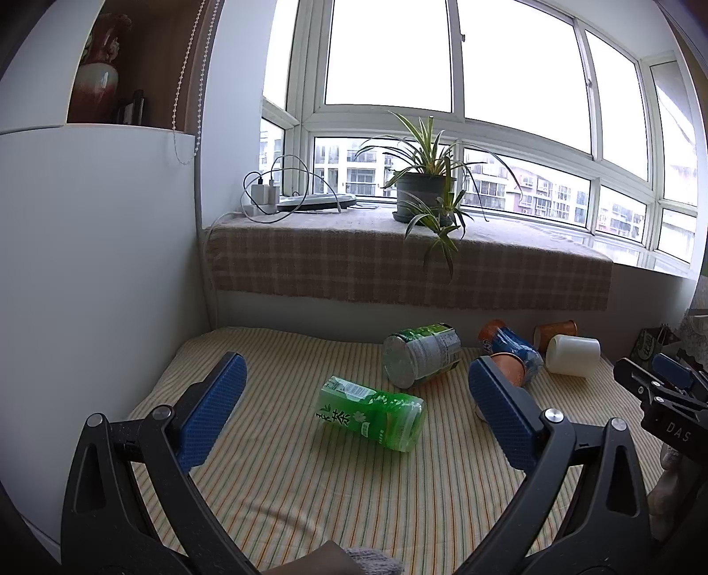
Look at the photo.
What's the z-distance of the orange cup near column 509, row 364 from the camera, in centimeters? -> 32 centimeters.
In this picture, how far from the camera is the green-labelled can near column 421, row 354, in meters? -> 0.34 meters.
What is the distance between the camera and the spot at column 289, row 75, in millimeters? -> 933 millimeters.
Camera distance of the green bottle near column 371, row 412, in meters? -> 0.26 meters.
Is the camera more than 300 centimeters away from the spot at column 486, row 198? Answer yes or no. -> No.
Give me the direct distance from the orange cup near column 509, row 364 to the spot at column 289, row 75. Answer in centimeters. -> 129 centimeters.
